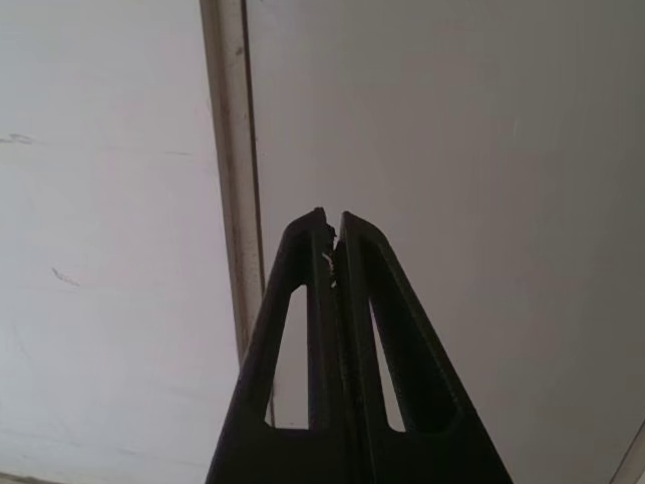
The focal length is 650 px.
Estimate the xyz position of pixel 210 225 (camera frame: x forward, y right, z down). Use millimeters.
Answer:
(733, -127, -19)

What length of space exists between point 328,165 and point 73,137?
0.271 meters

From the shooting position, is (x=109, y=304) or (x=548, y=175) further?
(x=109, y=304)

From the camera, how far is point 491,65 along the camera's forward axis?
1.994 feet

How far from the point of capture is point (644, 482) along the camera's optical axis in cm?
92.1

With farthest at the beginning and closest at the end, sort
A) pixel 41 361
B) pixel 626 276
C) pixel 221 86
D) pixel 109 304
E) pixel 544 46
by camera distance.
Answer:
pixel 41 361
pixel 109 304
pixel 626 276
pixel 221 86
pixel 544 46

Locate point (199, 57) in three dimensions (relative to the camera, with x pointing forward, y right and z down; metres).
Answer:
(0.610, -0.115, -0.171)

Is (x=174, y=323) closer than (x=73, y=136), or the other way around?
(x=73, y=136)

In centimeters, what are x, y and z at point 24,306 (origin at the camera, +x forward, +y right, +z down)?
(86.5, -40.6, 8.8)

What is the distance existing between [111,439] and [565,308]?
0.719 m

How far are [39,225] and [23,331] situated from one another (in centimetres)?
21.6

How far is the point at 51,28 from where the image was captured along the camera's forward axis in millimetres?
607

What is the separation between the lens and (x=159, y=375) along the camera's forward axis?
3.002ft

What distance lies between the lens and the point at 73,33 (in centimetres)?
60.8

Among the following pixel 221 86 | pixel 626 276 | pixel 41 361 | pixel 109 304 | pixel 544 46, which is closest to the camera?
pixel 544 46

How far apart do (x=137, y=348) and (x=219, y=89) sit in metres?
0.410

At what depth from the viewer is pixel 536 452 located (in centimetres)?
94.4

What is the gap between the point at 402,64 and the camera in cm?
61.9

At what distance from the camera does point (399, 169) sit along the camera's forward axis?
2.257 feet

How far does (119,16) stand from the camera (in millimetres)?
593

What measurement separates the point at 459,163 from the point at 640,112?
0.537 feet

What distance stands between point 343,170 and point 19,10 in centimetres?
35.0

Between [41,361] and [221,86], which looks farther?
[41,361]
